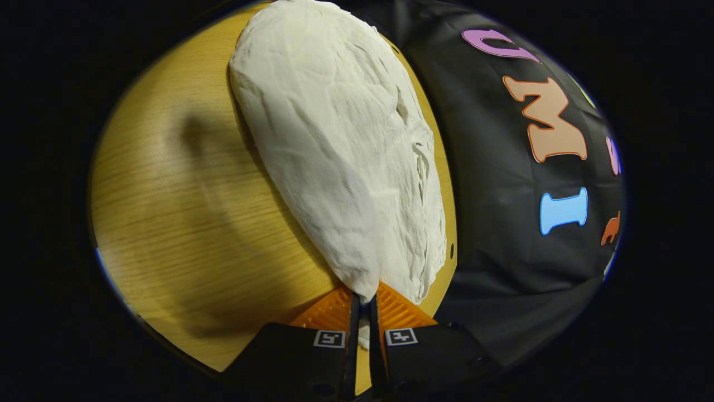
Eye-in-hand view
[INFO] depth reading for pixel (283, 80): 7.7 cm
[INFO] distance from camera to pixel (276, 291): 8.4 cm
[INFO] pixel (231, 141) camera distance: 7.1 cm
[INFO] pixel (410, 167) distance from viewpoint: 17.8 cm
[INFO] pixel (440, 79) depth from viewpoint: 48.0 cm
